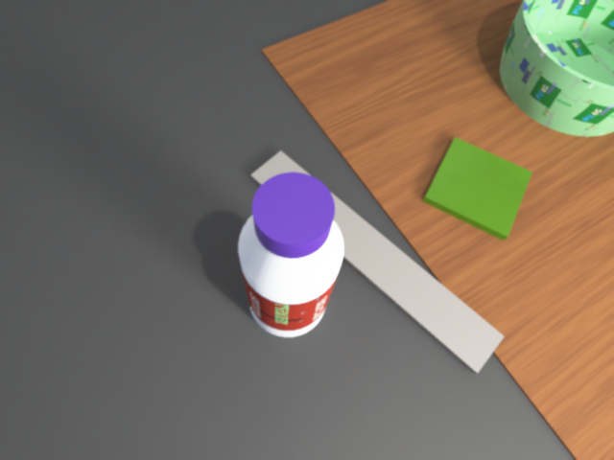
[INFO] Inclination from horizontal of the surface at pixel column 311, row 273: 66°
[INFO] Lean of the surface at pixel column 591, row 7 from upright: 7°
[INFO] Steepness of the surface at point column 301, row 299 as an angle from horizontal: 89°
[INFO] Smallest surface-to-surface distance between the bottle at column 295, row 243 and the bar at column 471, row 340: 19 mm
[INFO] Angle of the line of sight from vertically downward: 26°
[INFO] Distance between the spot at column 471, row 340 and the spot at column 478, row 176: 112 mm
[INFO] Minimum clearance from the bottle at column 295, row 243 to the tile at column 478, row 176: 89 mm
